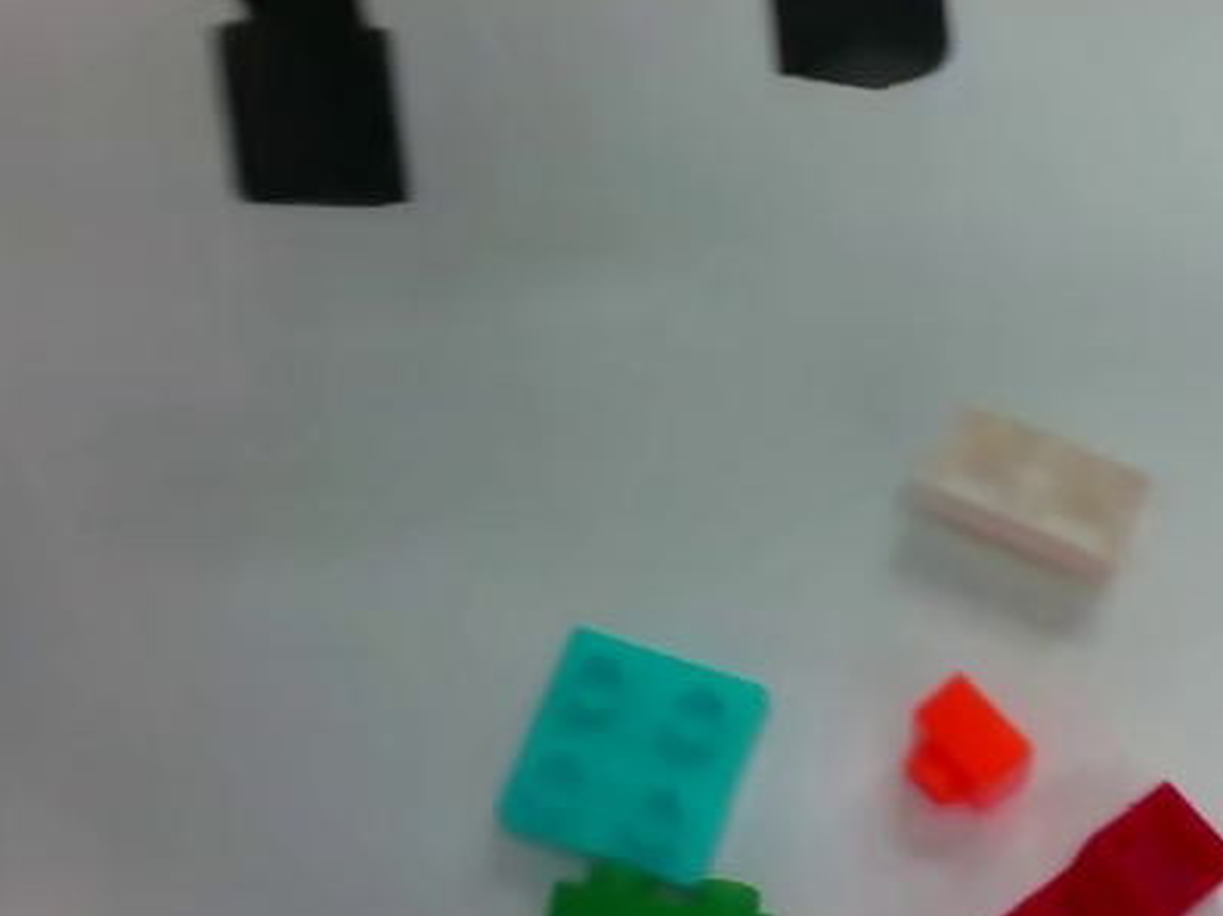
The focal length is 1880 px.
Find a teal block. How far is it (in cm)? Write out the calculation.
Location: (639, 744)
Edges: (600, 856), (667, 654)
Apparent size = √((667 - 600)² + (856 - 654)²) = 213 px
Physical size ≈ 3.1 cm
Distance = focal length · physical size / apparent size = 1880 · 3.1 / 213 = 27.4 cm
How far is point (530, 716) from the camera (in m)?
0.281
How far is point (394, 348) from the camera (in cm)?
30.5
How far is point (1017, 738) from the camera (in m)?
0.256
